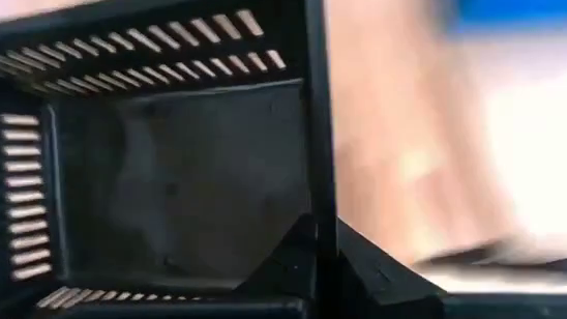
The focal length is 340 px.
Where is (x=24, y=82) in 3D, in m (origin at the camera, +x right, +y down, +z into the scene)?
(-0.159, -0.047, 0.210)

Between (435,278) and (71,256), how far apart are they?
30.0 cm

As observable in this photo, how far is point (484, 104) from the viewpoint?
350 millimetres

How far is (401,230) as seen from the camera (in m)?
0.316

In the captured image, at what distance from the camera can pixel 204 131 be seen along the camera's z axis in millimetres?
215

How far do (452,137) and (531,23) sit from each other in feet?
0.566

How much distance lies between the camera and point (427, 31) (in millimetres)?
378

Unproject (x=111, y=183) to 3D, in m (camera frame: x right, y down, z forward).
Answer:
(-0.119, 0.017, 0.233)

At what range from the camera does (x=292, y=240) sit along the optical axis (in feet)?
0.273

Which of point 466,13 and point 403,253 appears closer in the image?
point 403,253

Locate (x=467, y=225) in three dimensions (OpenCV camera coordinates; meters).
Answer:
(0.175, 0.063, 0.315)

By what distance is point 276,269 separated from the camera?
0.223 ft

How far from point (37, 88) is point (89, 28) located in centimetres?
10.0

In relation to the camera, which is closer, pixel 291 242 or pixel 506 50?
pixel 291 242

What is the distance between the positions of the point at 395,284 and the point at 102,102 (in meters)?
0.234

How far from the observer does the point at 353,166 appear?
1.104 ft

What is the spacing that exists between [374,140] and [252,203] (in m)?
0.184

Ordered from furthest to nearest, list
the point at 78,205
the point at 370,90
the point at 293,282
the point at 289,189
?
the point at 370,90 → the point at 78,205 → the point at 289,189 → the point at 293,282

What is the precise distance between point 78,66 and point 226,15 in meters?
0.103

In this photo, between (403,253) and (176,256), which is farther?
(403,253)

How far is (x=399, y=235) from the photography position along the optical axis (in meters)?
0.315

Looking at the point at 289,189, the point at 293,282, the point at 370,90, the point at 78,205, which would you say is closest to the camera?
the point at 293,282

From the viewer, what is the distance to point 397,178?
0.331 m
